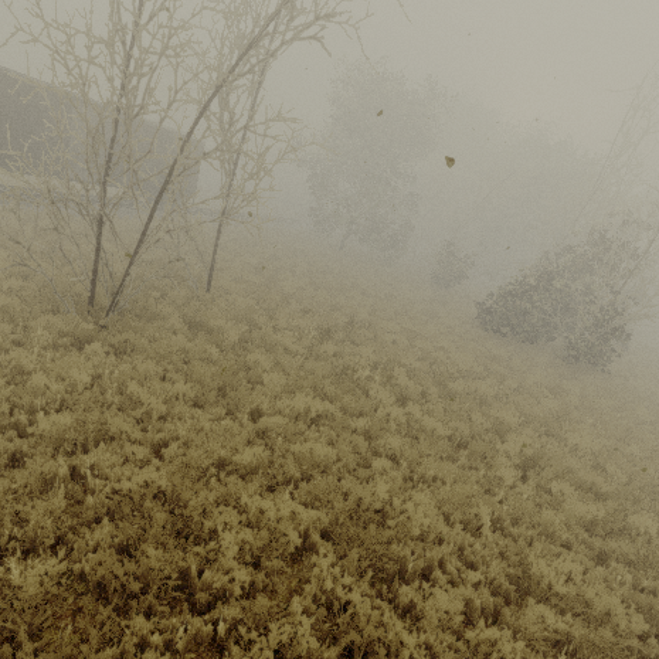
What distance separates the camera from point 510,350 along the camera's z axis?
19613 mm

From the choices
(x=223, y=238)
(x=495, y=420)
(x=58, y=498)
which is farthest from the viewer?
(x=223, y=238)

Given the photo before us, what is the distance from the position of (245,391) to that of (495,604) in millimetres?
5569

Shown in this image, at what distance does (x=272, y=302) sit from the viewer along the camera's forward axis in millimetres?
15217

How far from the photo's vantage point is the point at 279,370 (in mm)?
10339

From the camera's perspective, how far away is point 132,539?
451cm

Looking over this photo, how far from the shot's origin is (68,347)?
8918 millimetres

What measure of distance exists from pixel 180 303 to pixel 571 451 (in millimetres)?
10689

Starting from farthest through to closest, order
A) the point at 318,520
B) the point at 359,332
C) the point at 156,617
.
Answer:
the point at 359,332, the point at 318,520, the point at 156,617

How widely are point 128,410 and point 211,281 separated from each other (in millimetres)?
9277

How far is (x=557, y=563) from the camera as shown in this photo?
6.19 metres

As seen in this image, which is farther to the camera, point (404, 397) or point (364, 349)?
point (364, 349)

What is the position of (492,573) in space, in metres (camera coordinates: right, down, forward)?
(2.16, 3.26, 6.01)

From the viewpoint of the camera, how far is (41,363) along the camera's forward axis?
26.4ft

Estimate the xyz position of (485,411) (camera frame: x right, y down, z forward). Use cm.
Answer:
(395, 213, 1170)

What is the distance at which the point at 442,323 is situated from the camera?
20948 millimetres

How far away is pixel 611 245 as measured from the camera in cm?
2020

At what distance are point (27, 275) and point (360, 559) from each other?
39.3 ft

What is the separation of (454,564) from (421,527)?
615 mm

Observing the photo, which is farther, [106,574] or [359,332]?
[359,332]

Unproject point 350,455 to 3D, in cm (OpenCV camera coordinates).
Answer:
(34, 213, 751)

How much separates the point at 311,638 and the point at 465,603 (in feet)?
8.00

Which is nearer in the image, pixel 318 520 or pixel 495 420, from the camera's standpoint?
pixel 318 520
